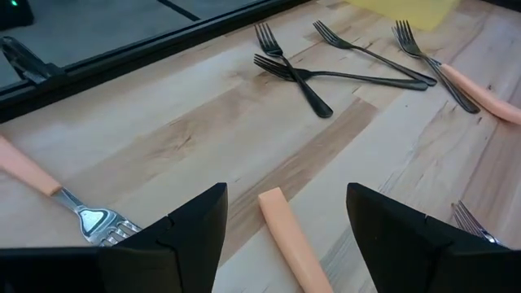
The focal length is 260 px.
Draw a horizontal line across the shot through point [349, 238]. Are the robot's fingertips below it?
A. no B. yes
A. no
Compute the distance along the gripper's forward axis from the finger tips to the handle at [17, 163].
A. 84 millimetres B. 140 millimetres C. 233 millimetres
A. 84 millimetres
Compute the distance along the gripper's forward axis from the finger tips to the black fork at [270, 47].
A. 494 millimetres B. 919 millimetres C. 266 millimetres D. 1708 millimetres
C. 266 millimetres
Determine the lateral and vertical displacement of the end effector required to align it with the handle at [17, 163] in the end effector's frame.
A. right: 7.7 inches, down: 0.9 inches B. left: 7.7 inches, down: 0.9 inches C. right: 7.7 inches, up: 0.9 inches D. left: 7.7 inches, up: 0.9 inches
B. left: 7.7 inches, down: 0.9 inches
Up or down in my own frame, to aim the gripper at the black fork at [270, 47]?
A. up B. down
A. up
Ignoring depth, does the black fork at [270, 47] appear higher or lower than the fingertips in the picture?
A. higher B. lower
A. higher
